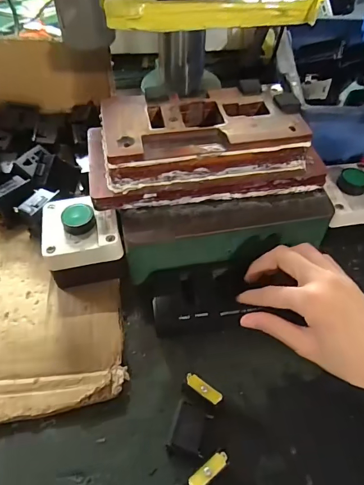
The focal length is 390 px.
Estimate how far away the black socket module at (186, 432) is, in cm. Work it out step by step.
Edge pixels: (184, 400), (175, 453)
Actual span ≈ 4.0 cm
Apparent span = √((184 - 175)² + (453 - 400)²) = 54 px
Depth = focal length · actual span / apparent span = 390 · 4.0 / 54 = 28.9 cm
